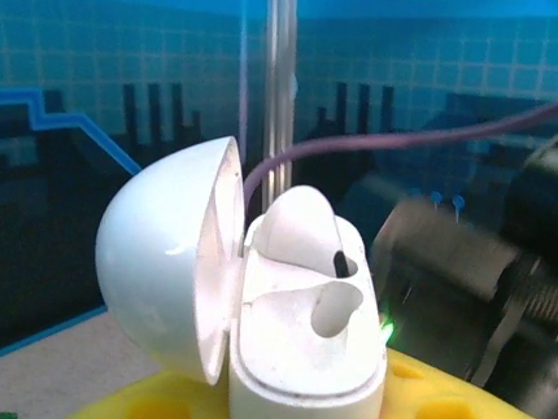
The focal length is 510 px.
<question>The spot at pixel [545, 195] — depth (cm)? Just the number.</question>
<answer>19.8</answer>
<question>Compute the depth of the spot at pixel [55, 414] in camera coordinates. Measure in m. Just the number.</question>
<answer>0.493</answer>
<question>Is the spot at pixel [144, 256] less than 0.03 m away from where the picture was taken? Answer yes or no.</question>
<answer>no</answer>
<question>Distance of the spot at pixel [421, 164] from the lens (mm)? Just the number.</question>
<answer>810</answer>
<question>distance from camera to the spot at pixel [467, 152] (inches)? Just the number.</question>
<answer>30.0</answer>
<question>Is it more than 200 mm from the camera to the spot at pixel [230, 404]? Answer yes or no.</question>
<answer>no</answer>
